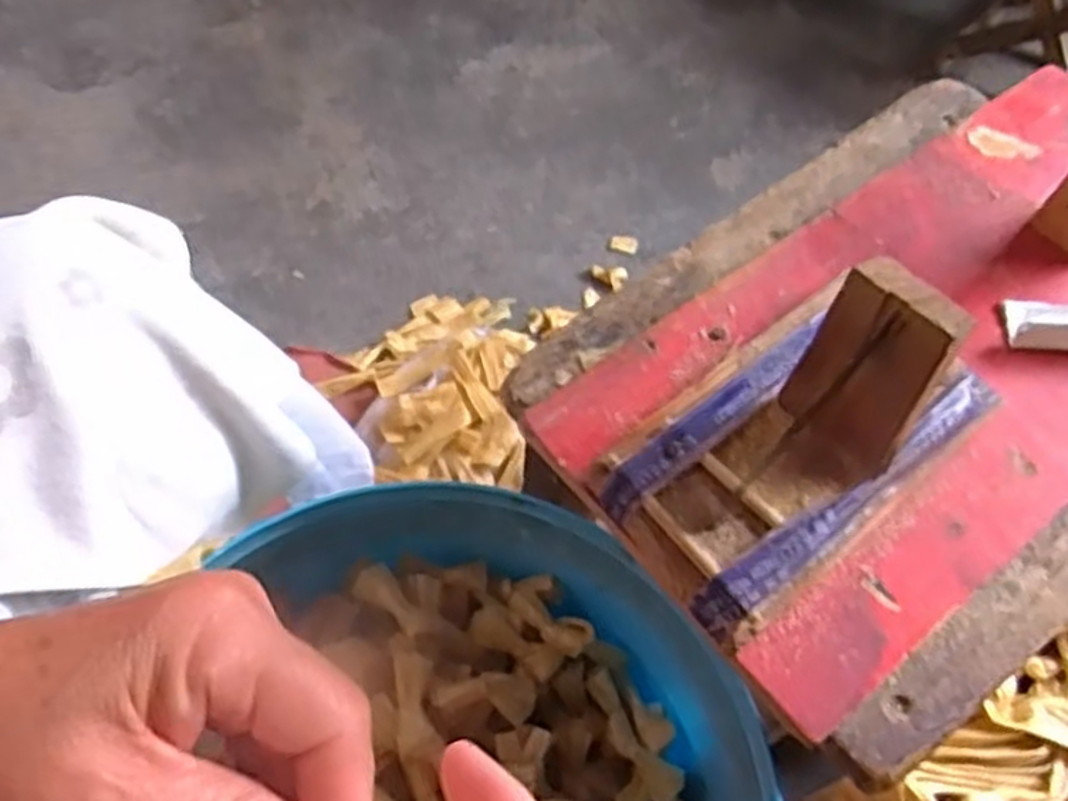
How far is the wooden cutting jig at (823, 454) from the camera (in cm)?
35.1
